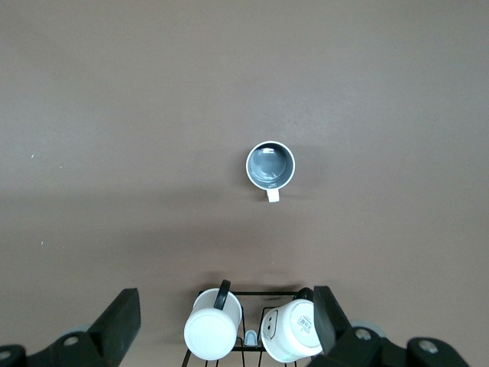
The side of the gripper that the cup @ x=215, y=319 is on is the left.
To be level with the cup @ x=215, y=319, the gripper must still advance 29 cm.
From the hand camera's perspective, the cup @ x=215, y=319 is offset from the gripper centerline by 19 cm down.
